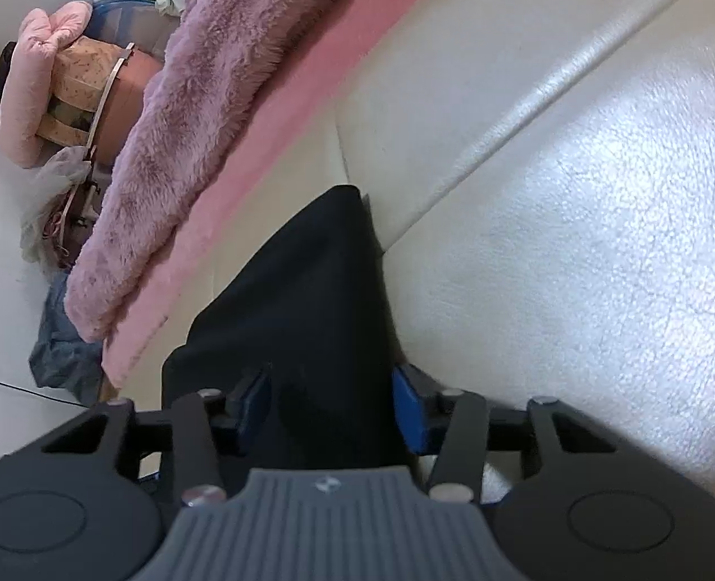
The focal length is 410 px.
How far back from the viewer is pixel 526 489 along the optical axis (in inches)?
2.26

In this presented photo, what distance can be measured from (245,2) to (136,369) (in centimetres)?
59.5

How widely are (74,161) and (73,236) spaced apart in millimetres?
344

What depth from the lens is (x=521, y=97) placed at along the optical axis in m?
0.14

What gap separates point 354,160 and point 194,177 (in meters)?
0.26

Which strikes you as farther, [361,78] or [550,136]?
[361,78]

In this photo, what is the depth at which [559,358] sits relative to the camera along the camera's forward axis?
0.11m

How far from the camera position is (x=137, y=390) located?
0.60m

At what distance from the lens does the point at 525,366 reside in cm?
11.9

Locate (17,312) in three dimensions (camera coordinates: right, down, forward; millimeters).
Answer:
(-1437, 109, 1352)

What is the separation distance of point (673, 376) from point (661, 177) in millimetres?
54

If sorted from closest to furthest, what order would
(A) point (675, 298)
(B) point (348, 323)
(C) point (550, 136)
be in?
(A) point (675, 298) → (C) point (550, 136) → (B) point (348, 323)

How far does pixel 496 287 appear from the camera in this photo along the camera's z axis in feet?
0.44

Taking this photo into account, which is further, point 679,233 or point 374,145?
point 374,145

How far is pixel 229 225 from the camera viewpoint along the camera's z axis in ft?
1.23

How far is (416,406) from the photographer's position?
9.9cm

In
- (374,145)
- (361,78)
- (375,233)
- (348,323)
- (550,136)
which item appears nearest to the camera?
(550,136)

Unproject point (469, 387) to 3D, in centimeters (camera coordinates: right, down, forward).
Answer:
(3.8, 3.2, 13.5)

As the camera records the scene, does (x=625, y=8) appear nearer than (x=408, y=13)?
Yes

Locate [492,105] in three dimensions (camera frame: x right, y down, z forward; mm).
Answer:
(55, -73, 151)

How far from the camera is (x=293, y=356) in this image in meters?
0.17

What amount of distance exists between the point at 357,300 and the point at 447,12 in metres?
0.16

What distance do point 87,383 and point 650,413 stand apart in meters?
1.64
